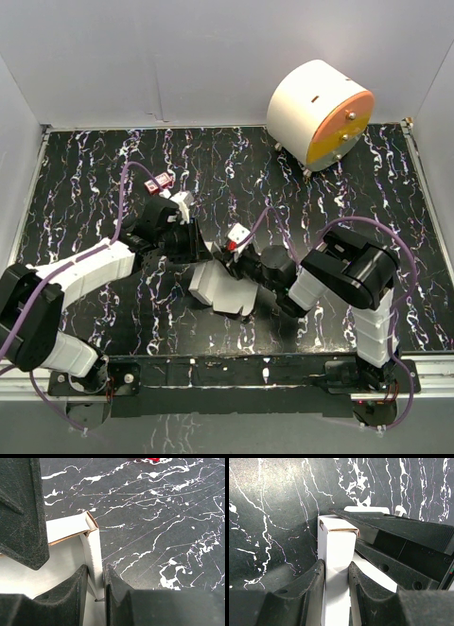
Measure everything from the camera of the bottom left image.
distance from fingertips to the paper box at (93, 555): 0.033 m
